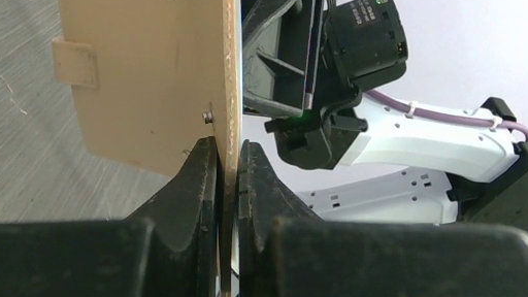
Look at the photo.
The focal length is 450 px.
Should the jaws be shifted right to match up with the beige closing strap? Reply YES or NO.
NO

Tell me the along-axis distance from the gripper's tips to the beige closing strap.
Roughly 0.041 metres.

